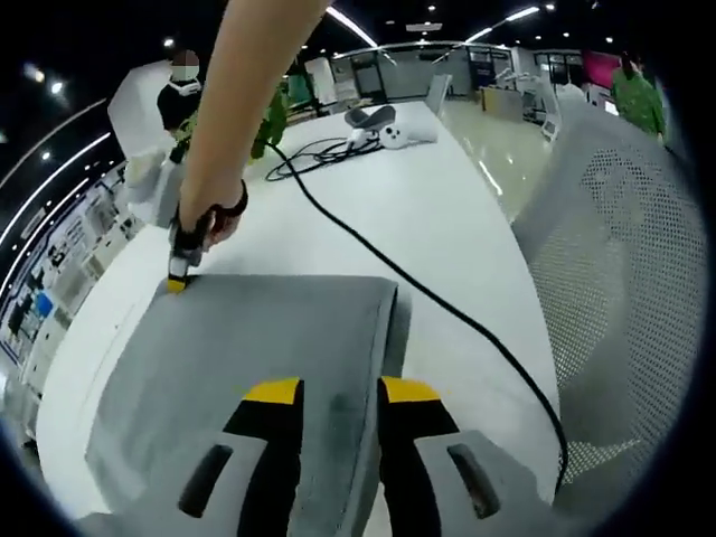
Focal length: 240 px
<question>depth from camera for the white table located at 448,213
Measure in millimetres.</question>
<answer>266 mm</answer>
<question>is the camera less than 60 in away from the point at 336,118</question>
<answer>Yes</answer>
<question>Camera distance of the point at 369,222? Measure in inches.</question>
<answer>11.3 in</answer>
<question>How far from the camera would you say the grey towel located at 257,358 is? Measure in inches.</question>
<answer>6.9 in</answer>
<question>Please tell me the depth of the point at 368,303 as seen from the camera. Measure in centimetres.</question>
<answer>18.5 cm</answer>
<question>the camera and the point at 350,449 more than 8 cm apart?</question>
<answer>Yes</answer>
